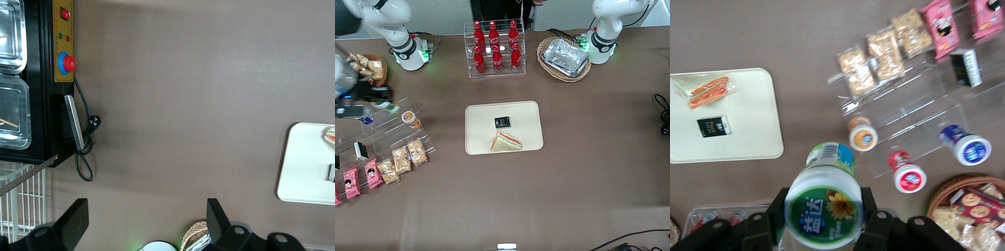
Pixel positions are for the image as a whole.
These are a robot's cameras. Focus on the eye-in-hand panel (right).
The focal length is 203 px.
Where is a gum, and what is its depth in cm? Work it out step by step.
Location: (825, 209)
Edges: (784, 202), (860, 191)
Apparent span = √((860 − 784)² + (202 − 191)²) = 77 px
True span ≈ 5.1 cm
Depth = focal length × true span ÷ apparent span = 203 × 5.1 ÷ 77 = 13.4 cm
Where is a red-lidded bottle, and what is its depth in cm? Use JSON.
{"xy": [909, 177], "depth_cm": 37.6}
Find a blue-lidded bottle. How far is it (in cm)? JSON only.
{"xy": [972, 150], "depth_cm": 35.8}
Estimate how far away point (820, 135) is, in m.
0.60
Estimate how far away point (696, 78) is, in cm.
51.1
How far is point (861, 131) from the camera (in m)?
0.41
